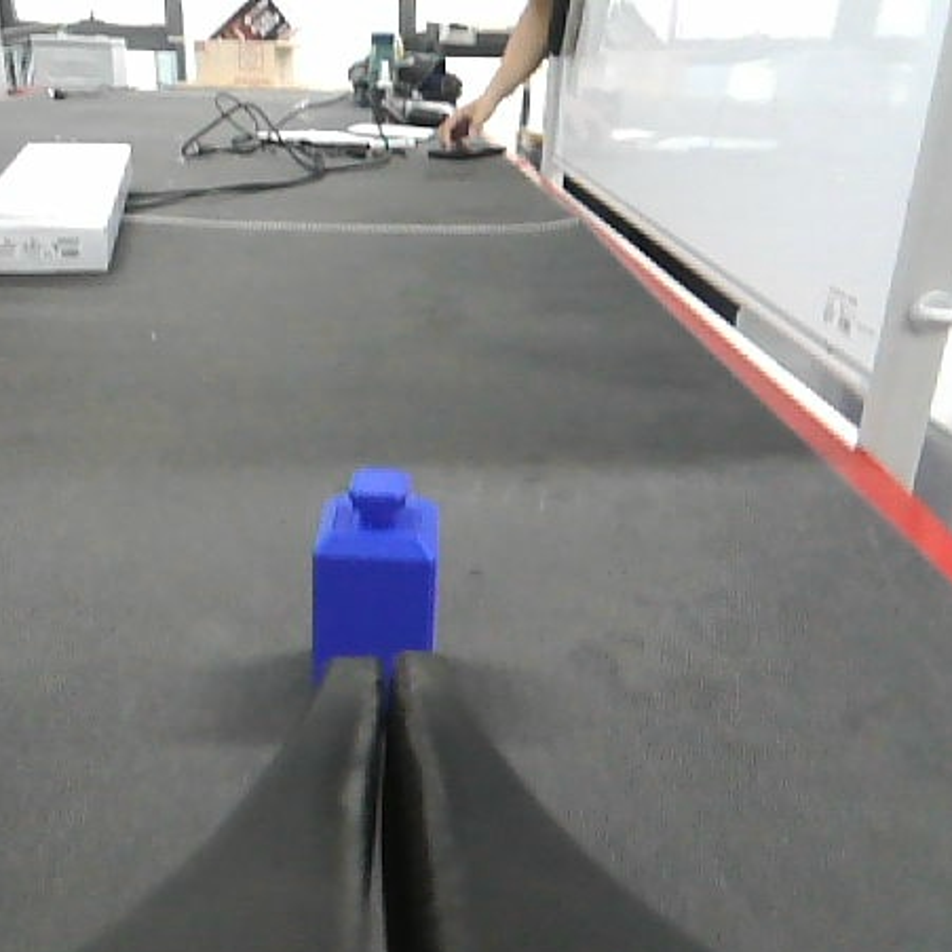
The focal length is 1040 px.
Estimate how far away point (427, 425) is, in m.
0.706
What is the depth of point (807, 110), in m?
0.778
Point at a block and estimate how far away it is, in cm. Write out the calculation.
Position in the image: (376, 573)
Opposite edges: (313, 574), (438, 574)
Size in the image = 438 - 313 = 125 px
True size ≈ 4.6 cm
Distance from the camera = focal length × true size / size in the image = 1040 × 4.6 / 125 = 38.3 cm
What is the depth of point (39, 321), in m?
0.895
